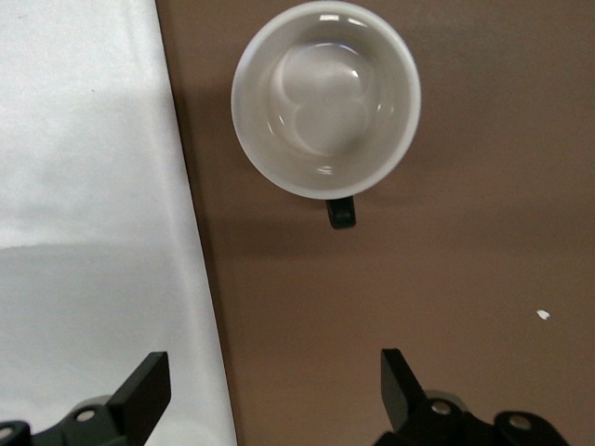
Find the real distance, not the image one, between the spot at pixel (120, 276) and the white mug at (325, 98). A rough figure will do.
The actual distance between the spot at pixel (120, 276) and the white mug at (325, 98) is close to 10 in.
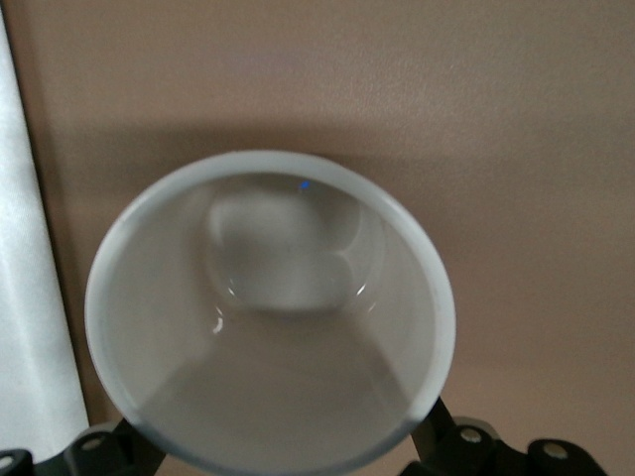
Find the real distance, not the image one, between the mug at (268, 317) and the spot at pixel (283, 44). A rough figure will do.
The actual distance between the mug at (268, 317) and the spot at pixel (283, 44) is close to 5 in.
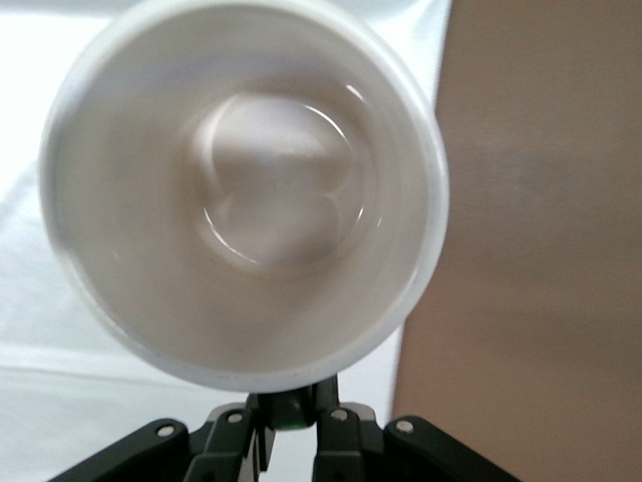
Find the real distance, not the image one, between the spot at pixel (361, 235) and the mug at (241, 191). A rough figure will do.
The actual distance between the spot at pixel (361, 235) and the mug at (241, 191) is close to 2 in.
